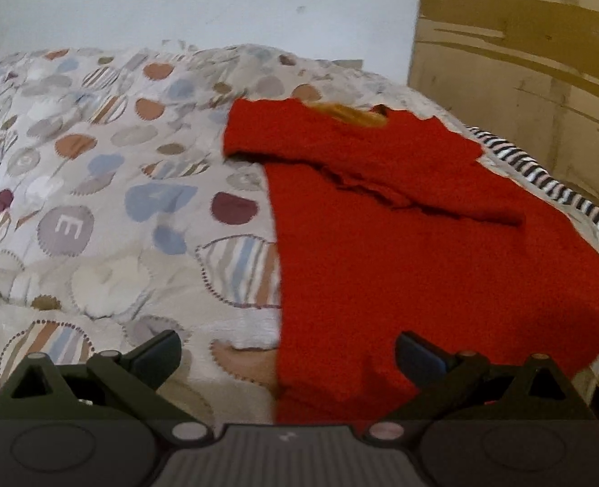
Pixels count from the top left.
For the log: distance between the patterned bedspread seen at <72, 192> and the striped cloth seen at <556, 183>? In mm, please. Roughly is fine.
about 899 millimetres
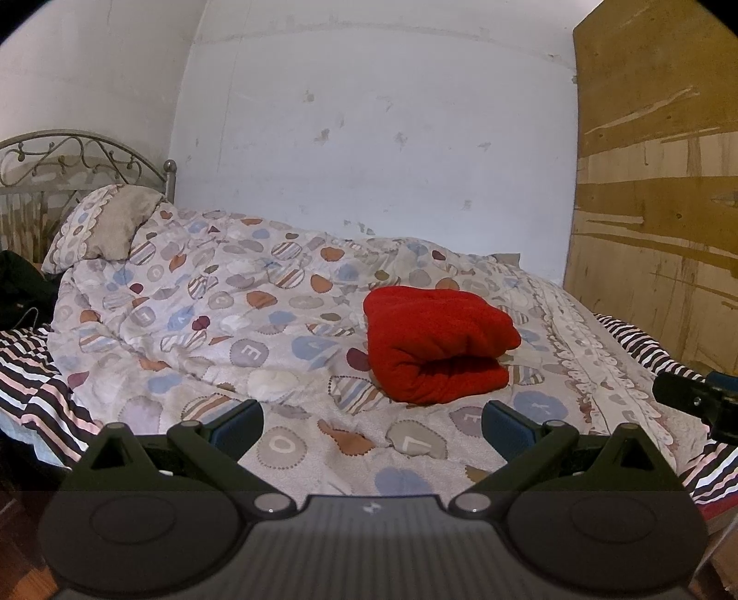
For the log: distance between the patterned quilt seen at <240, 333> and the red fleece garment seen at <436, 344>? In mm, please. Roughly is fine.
about 305 millimetres
